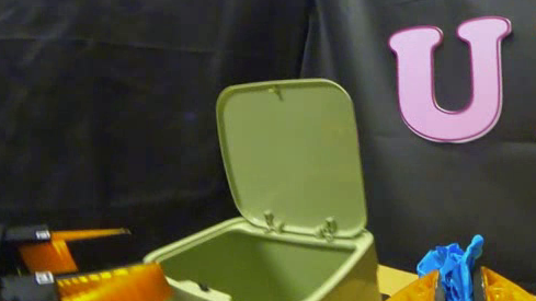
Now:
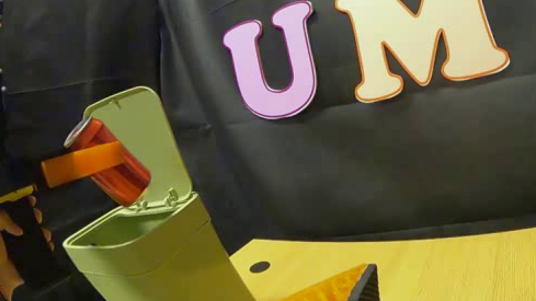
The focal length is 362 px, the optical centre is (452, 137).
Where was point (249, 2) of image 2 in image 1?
[429, 6]
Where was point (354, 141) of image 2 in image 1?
[525, 184]
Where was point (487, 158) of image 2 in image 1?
out of view
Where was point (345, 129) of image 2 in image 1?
[519, 169]
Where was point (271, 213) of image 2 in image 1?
[400, 241]
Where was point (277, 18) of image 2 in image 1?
[465, 30]
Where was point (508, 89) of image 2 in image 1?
out of view
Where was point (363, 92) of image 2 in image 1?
out of view
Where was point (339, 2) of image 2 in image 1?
out of view
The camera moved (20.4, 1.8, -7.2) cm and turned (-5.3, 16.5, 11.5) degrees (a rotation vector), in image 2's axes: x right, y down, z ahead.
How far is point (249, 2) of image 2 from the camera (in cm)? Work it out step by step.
In image 1: (429, 6)
Lens distortion: too large to triangulate
Estimated depth ≈ 89.3 cm
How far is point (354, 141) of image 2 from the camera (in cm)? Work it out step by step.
In image 1: (525, 184)
Lens distortion: too large to triangulate
Estimated depth ≈ 90.0 cm
